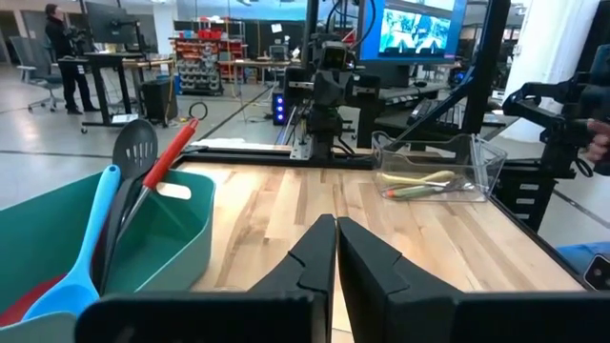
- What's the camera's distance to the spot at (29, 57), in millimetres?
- about 3710 mm
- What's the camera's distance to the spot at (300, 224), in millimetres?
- about 526 mm
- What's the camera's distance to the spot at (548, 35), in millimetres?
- about 2972 mm
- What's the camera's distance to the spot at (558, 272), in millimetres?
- about 441 mm
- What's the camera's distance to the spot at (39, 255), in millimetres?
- about 389 mm
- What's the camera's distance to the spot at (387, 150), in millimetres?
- about 650 mm
